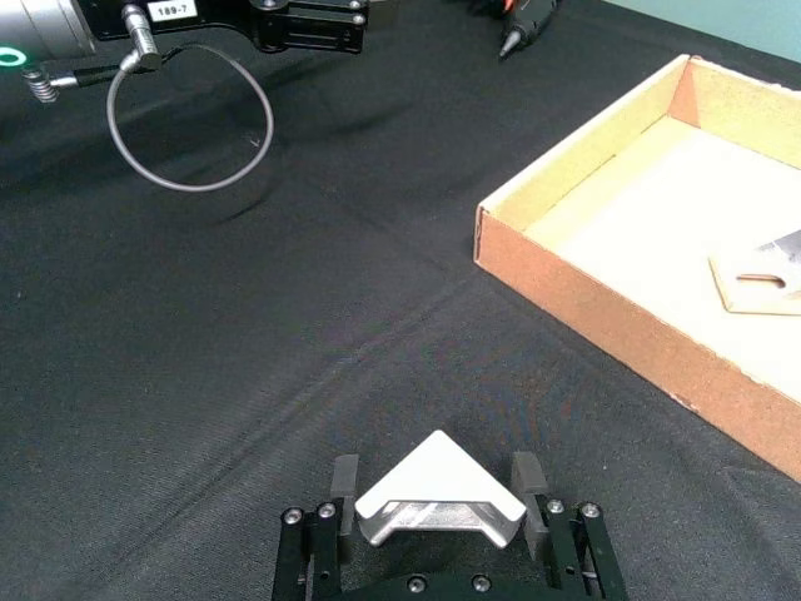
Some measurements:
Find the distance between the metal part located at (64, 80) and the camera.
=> 26.7cm
